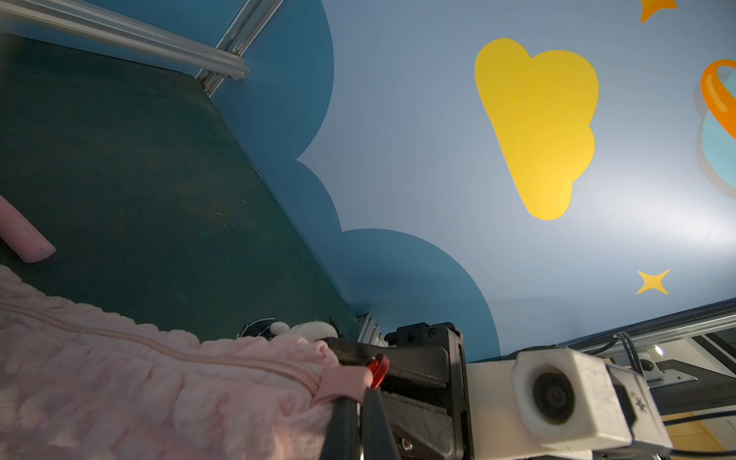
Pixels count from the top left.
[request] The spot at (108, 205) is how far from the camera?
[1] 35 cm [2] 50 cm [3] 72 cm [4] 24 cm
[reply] [1]
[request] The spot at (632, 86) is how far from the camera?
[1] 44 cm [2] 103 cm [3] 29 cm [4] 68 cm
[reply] [1]
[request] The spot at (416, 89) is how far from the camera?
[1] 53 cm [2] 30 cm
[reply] [1]
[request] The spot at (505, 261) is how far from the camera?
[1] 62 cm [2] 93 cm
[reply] [1]
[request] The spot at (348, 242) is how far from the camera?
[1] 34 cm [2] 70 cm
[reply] [2]
